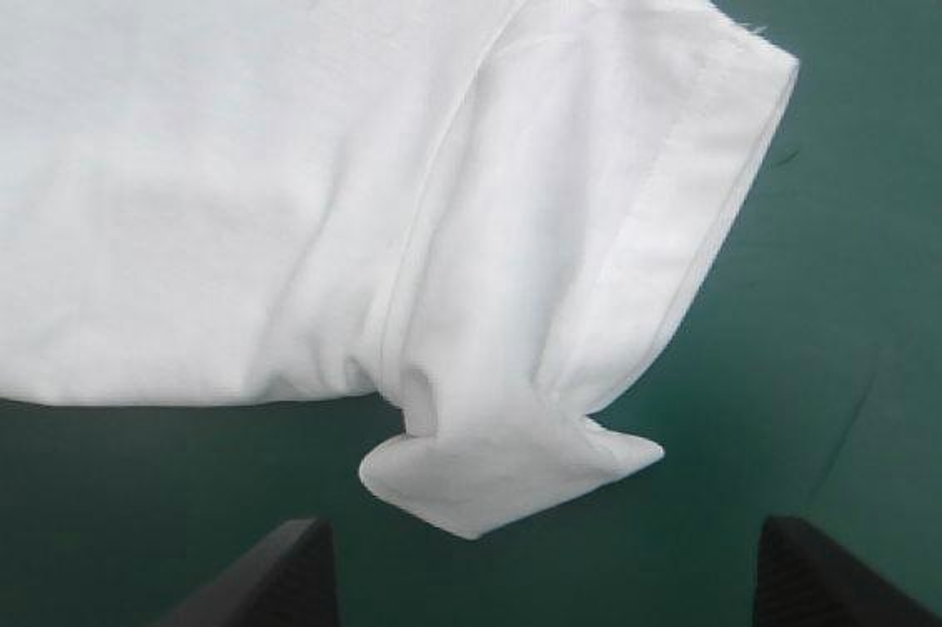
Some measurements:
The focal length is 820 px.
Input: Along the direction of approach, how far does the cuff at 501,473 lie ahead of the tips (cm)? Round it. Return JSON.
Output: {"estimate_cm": 9}
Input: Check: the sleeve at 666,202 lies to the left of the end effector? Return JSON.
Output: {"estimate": false}
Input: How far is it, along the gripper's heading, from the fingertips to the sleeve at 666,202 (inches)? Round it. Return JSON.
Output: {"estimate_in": 5}
